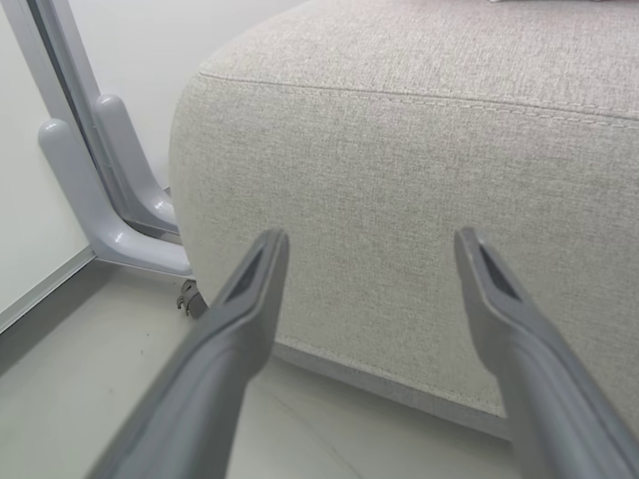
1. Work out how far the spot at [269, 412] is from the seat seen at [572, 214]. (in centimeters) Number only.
37.2
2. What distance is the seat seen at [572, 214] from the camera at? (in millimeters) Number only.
201
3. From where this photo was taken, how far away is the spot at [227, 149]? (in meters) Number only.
0.301
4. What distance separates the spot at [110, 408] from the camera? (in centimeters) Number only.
50.1
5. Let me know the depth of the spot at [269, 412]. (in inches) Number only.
18.5
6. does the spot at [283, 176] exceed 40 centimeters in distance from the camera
No
